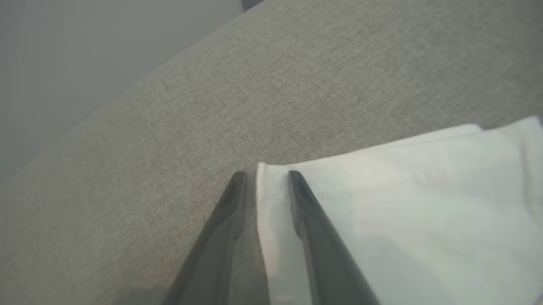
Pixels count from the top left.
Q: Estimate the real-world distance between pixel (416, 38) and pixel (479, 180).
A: about 8.6 centimetres
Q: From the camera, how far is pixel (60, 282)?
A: about 9.9 centimetres
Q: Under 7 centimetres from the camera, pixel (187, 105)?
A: no
